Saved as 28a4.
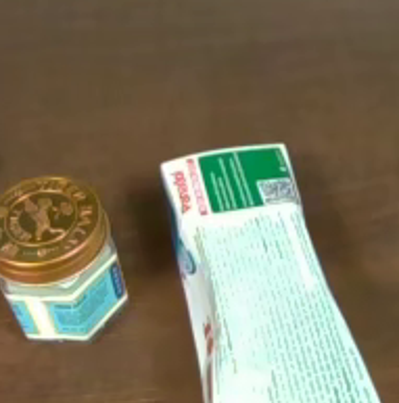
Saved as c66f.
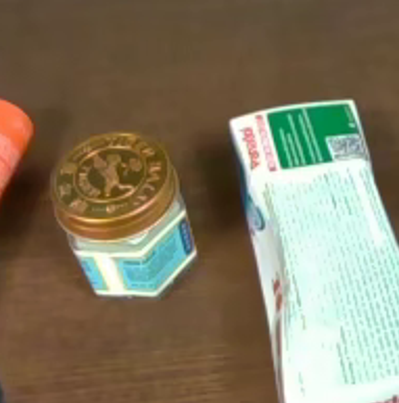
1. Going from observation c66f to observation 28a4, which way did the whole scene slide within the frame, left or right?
left
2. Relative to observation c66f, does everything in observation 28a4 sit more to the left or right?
left
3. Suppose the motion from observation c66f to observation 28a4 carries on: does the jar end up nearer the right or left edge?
left
